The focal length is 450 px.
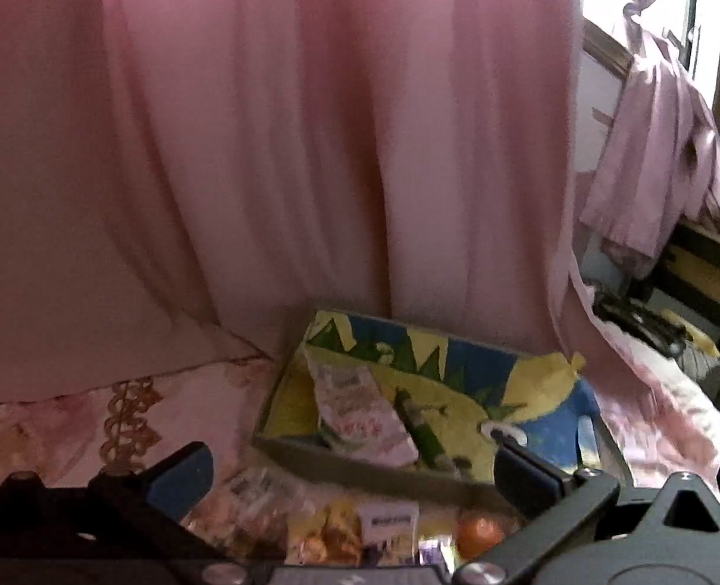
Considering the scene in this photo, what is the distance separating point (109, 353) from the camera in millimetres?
380

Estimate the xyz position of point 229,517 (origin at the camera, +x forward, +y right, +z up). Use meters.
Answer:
(0.247, -0.084, -0.142)

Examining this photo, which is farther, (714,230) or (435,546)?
(714,230)

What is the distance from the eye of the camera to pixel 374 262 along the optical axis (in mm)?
561

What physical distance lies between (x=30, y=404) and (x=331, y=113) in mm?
436

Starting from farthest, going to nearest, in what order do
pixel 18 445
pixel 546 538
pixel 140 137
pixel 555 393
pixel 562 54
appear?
pixel 555 393 → pixel 562 54 → pixel 140 137 → pixel 18 445 → pixel 546 538

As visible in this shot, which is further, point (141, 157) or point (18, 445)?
point (141, 157)

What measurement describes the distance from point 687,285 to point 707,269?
6.5 cm

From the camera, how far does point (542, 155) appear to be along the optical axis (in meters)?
0.496

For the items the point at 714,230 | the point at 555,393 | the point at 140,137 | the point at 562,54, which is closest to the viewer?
the point at 140,137

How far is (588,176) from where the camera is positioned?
0.766 m

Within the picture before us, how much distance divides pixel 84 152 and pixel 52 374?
0.228 m

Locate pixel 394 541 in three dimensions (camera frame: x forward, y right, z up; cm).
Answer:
(27.0, 2.4, -17.0)

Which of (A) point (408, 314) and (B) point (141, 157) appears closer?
(B) point (141, 157)

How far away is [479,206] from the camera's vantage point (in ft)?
1.787

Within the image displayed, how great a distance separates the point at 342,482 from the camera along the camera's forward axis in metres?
0.327

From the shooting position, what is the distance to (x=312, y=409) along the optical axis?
39.9 cm

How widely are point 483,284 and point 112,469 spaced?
48.6 cm

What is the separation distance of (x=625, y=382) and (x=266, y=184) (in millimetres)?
512

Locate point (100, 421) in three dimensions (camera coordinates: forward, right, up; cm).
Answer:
(31.1, -21.7, -10.2)

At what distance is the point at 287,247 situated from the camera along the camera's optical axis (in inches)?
20.37

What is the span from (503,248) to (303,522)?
1.398ft

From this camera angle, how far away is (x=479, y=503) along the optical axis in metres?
0.326
